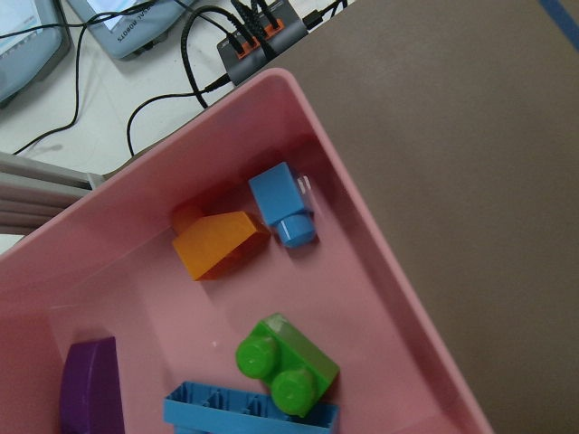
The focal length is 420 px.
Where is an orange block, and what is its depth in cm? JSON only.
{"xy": [218, 241], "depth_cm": 31.0}
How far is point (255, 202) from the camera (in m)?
0.340
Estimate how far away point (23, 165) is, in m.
0.298
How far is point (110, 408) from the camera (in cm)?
35.1
